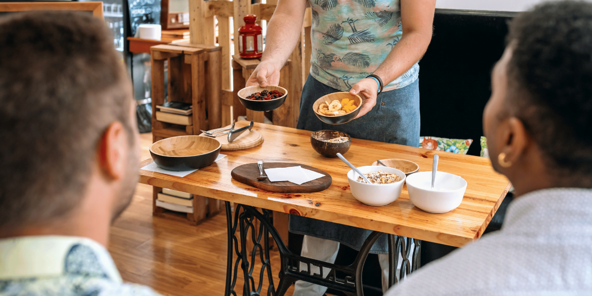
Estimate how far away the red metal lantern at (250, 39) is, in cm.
292.8
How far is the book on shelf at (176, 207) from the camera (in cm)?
324.8
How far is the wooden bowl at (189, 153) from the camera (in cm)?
177.4
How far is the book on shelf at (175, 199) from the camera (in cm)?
323.1
